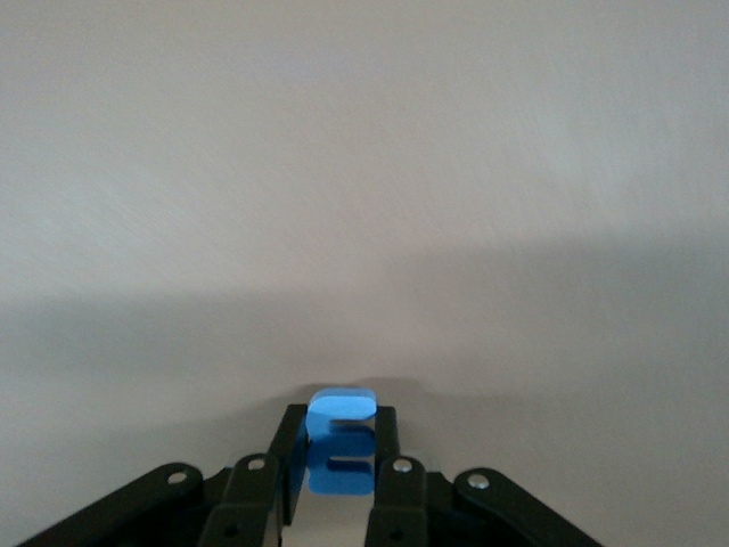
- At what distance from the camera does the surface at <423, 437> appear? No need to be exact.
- around 7in
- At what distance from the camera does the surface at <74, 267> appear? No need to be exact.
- around 7in
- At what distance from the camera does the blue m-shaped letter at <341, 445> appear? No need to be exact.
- around 6in
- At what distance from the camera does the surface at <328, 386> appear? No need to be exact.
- around 7in
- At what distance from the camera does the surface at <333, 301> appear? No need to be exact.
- around 7in
